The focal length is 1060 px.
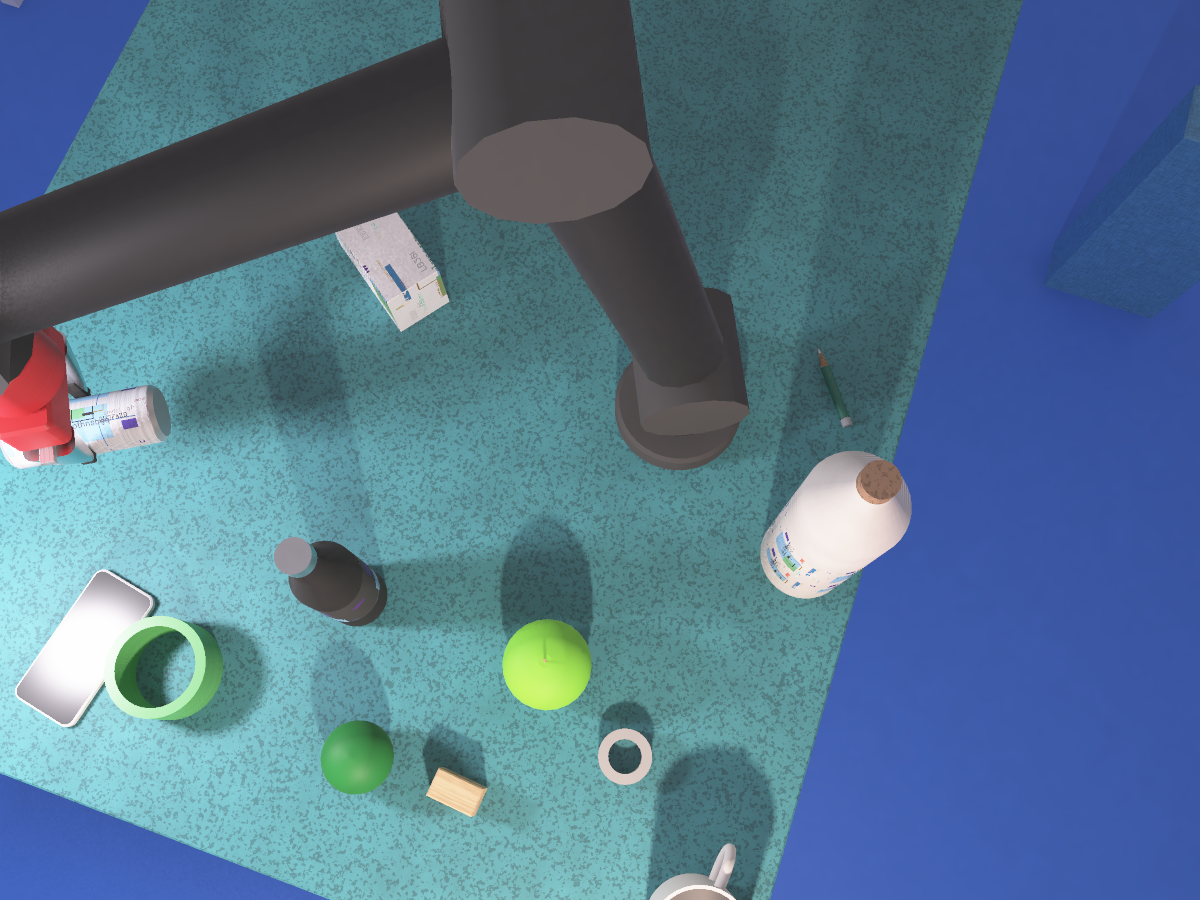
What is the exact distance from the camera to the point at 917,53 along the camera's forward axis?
1.233m

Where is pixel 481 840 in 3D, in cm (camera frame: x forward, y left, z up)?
(100.0, 11.2, -36.8)

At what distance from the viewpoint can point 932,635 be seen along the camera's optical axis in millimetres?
1941

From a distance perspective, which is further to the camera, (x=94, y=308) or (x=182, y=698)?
(x=182, y=698)

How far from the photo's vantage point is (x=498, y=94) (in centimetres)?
49.5

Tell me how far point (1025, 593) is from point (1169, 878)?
1.732 ft

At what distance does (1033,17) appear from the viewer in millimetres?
2301

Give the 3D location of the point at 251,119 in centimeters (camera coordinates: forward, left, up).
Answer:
(57.9, 19.0, 18.0)

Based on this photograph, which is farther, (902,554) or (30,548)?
(902,554)

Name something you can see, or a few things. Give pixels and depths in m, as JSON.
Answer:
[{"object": "ball", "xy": [357, 757], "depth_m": 0.958}]

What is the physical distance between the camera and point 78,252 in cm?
62.0

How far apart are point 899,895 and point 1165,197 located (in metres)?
1.255

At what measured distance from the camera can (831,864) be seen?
183.5 centimetres

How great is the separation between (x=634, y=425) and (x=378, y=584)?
0.297m

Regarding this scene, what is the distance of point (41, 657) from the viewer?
1040mm

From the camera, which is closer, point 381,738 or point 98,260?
point 98,260

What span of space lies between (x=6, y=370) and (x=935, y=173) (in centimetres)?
94.5

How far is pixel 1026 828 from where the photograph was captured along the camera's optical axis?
1.850 metres
